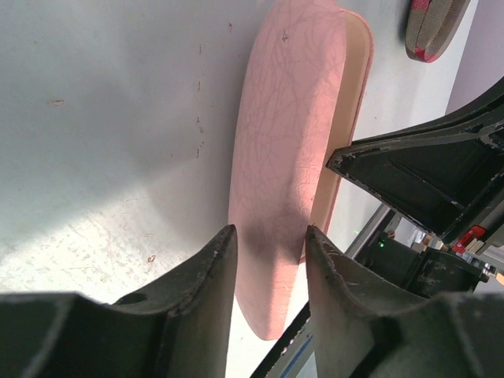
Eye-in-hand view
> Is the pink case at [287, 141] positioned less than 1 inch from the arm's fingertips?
no
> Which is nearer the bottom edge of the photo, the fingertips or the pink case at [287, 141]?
the fingertips
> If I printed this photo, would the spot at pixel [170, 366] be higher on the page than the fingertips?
no
